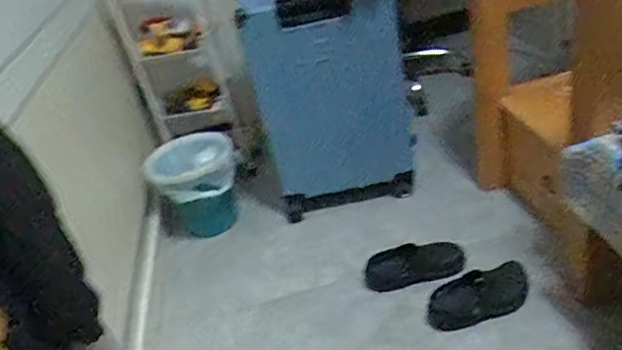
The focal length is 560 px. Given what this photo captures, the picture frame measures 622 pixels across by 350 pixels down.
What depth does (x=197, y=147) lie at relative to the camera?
1632mm

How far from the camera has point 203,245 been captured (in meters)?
1.586

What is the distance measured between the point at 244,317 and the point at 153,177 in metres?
0.483

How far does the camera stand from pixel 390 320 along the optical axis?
1.287 meters

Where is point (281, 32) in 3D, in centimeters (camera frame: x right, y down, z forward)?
(-7.7, -37.5, 147.7)

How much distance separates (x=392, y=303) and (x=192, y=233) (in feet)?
2.104

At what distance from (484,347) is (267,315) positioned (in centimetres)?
51.2

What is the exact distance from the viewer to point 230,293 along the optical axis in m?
1.463

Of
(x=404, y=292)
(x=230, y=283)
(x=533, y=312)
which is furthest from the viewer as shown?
(x=230, y=283)

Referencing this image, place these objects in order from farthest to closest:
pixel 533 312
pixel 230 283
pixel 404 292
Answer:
pixel 230 283, pixel 404 292, pixel 533 312

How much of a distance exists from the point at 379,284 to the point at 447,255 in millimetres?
180

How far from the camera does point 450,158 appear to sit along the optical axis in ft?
4.909

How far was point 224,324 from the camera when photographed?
1372 millimetres

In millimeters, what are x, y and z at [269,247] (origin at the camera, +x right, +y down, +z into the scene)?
(-116, 200, 1552)

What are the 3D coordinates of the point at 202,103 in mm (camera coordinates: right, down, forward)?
(-375, -246, 1930)

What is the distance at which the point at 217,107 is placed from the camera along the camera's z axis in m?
1.927

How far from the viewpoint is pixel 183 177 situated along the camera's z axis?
5.198 feet

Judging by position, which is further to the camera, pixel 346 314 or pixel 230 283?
pixel 230 283

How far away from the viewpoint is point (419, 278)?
1333 millimetres

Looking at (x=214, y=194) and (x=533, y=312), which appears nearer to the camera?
(x=533, y=312)

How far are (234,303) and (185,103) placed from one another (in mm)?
781

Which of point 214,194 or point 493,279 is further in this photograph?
point 214,194

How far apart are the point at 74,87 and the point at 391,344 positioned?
1309 millimetres
